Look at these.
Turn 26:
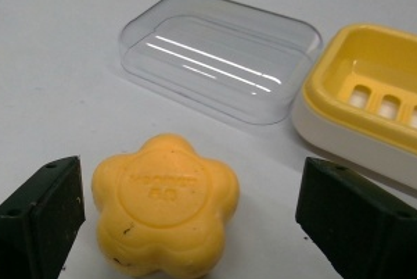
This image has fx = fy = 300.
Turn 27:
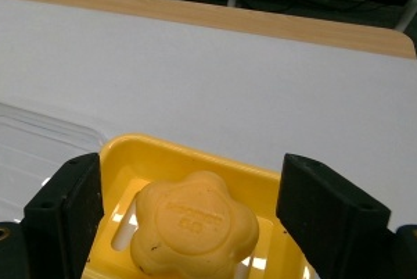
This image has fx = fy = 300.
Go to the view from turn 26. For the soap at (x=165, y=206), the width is 5.9 centimeters.
